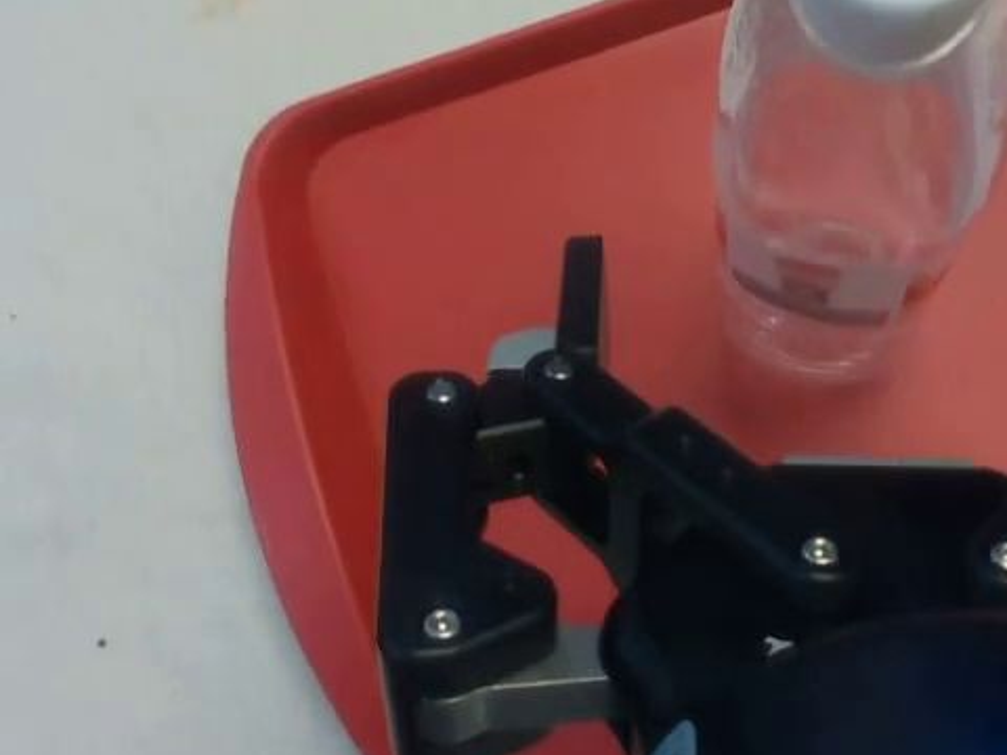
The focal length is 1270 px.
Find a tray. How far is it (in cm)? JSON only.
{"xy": [412, 200], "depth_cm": 43.3}
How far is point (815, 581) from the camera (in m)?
0.14
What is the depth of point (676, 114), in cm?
43.1
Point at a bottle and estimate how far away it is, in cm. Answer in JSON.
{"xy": [873, 38], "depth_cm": 20.1}
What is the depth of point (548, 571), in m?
0.41
